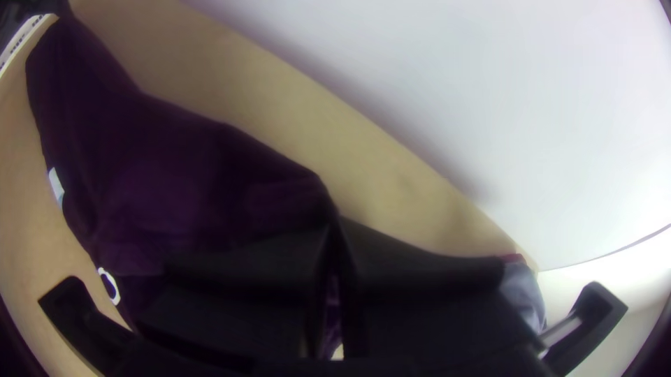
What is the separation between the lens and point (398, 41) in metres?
0.285

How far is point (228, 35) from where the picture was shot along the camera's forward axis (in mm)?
251

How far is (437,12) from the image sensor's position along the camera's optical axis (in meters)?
0.226

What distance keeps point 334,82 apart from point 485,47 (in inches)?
9.84

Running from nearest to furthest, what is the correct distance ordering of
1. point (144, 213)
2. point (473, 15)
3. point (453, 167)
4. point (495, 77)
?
point (144, 213)
point (473, 15)
point (495, 77)
point (453, 167)

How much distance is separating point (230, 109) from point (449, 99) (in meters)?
0.284

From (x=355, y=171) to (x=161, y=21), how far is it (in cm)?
33.9

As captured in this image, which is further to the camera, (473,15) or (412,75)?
(412,75)

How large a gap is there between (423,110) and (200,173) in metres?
0.313

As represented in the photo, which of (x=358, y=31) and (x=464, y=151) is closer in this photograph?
(x=358, y=31)

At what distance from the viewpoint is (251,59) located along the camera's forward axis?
0.246 m

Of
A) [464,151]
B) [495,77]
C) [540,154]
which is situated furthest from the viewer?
[464,151]

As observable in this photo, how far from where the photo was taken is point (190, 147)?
0.596 ft

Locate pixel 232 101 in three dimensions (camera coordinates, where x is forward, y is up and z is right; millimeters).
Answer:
(218, 58, -103)

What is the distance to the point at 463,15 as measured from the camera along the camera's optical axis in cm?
21.0

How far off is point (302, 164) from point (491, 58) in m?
0.255

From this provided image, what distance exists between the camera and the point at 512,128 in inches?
10.90

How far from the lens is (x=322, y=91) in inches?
10.14

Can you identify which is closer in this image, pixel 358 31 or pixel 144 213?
pixel 144 213

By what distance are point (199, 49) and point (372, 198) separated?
10.21 inches

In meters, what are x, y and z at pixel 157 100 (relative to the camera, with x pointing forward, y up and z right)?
(0.178, 0.058, -0.171)

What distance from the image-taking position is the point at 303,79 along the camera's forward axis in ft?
0.842

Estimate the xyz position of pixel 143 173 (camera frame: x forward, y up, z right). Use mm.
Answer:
(161, -12, -169)
